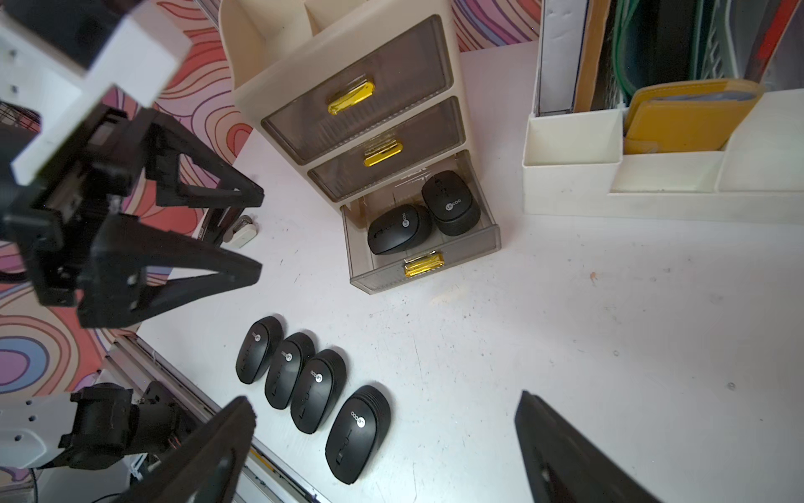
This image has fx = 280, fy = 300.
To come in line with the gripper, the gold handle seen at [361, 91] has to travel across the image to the right.
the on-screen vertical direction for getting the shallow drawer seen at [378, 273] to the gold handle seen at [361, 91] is up
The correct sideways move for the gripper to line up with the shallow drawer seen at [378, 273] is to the left.
